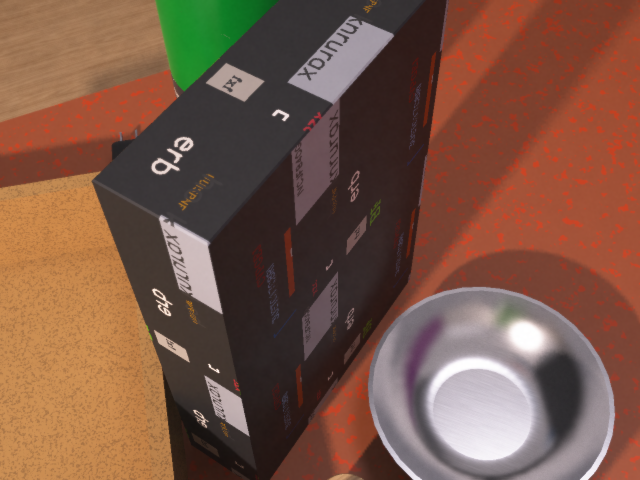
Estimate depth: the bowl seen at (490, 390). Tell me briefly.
Its depth is about 0.558 m.

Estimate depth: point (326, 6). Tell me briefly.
Its depth is about 0.375 m.

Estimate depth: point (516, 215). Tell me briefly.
Its depth is about 0.647 m.

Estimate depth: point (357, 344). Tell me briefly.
Its depth is about 0.565 m.

